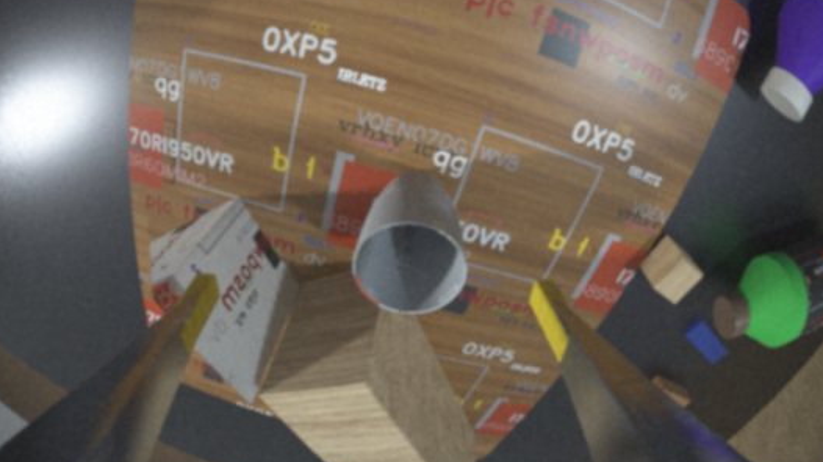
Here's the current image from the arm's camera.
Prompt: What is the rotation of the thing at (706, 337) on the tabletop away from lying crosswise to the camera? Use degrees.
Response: 38

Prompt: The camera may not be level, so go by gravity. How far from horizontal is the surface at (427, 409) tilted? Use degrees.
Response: 90

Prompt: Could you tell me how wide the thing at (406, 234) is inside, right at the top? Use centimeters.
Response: 4.4

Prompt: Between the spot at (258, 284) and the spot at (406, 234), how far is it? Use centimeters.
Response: 8.8

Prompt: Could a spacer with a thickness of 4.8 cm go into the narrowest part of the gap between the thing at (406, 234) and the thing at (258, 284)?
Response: yes

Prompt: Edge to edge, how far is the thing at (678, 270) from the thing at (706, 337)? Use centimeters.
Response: 7.0

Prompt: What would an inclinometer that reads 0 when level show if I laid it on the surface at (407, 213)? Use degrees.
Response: 90

